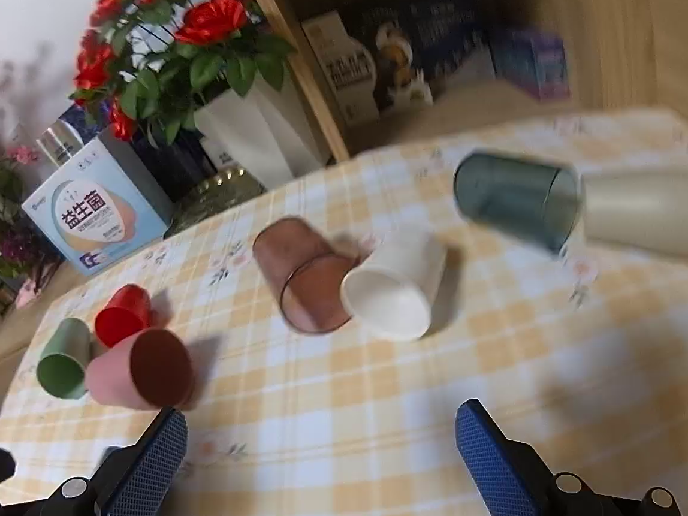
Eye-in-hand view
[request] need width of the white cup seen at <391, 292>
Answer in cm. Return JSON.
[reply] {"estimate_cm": 5.9}
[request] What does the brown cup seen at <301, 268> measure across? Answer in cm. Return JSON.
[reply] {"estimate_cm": 6.0}
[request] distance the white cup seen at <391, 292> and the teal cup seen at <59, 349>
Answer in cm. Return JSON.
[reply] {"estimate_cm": 37.2}
